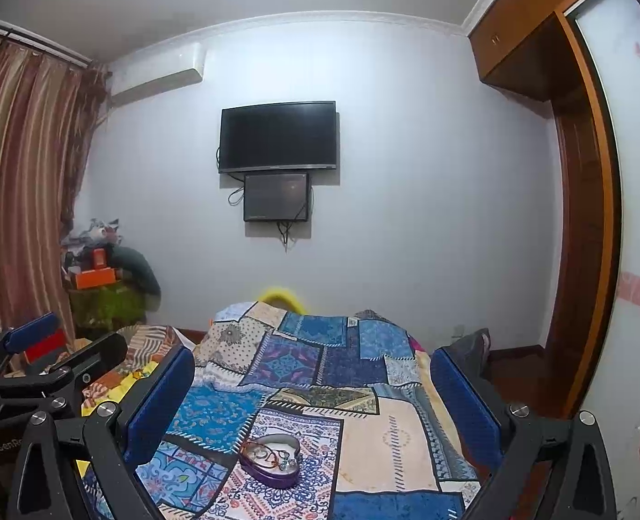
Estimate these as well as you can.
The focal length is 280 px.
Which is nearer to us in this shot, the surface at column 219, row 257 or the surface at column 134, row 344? surface at column 134, row 344
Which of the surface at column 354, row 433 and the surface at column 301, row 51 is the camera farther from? surface at column 301, row 51
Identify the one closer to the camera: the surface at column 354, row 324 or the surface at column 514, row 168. surface at column 354, row 324
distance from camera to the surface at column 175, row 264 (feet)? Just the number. 5.8
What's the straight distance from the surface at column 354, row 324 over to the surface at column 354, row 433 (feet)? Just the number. 2.0
